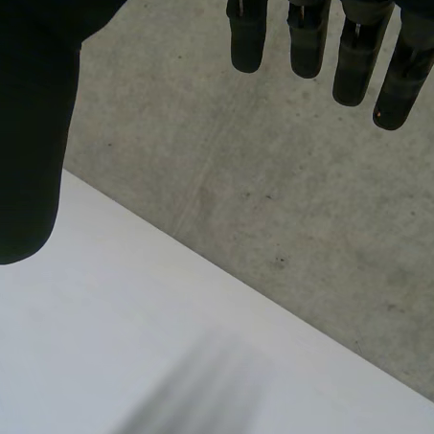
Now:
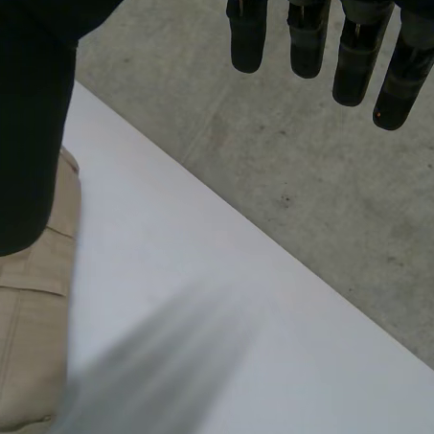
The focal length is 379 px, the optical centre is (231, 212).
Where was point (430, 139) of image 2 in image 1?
[408, 188]
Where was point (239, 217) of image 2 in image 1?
[236, 284]
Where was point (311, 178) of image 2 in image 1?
[302, 237]
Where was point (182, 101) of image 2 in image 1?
[167, 177]
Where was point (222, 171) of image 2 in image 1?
[215, 240]
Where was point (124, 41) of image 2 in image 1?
[105, 127]
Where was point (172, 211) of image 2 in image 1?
[171, 289]
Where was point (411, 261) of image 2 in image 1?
[411, 306]
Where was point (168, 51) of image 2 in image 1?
[149, 132]
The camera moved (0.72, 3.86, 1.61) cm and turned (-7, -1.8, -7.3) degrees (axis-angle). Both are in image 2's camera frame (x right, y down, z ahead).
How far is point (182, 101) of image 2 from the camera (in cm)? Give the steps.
Same point in image 1: (167, 177)
Lens distortion: small
Corrected for the turn = (167, 177) rotated by (7, 1.8, 7.3) degrees = (186, 123)
Shift in y = 123 - 101 = 22 px
Pixels from centre = 123 - 212 = -89 px
Depth = (focal length × move down - pixels from centre × move ahead) / shift = (379 × 3.86 - (-89) × 1.61) / 22 = (1462.94 - (-143.29)) / 22 = 1606.23 / 22 = 73.0 cm
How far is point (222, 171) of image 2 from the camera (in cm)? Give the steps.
Same point in image 1: (215, 240)
Lens distortion: small
Corrected for the turn = (215, 240) rotated by (7, 1.8, 7.3) degrees = (226, 192)
Shift in y = 192 - 171 = 21 px
Pixels from centre = 192 - 212 = -20 px
Depth = (focal length × move down - pixels from centre × move ahead) / shift = (379 × 3.86 - (-20) × 1.61) / 21 = (1462.94 - (-32.2)) / 21 = 1495.14 / 21 = 71.2 cm
